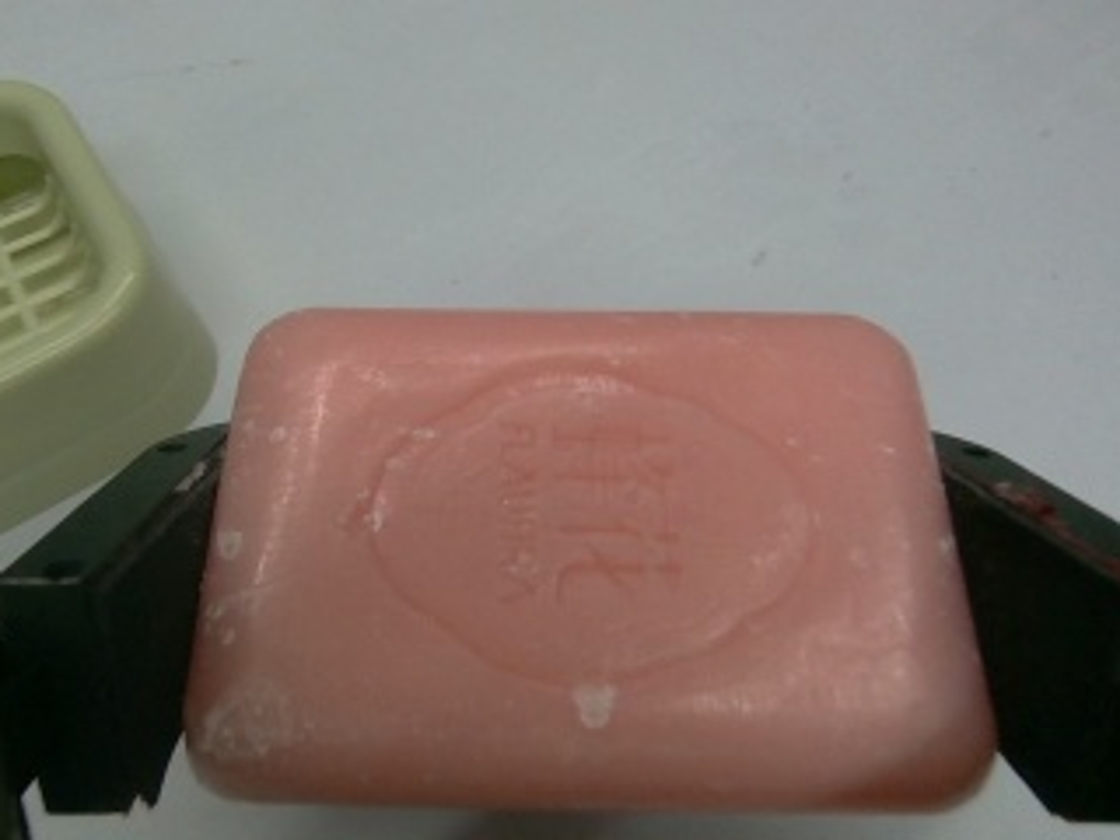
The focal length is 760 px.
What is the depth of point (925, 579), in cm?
7.2
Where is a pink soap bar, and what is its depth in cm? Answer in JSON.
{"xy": [582, 579], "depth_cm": 7.1}
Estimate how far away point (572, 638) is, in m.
0.07
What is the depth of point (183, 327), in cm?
14.7
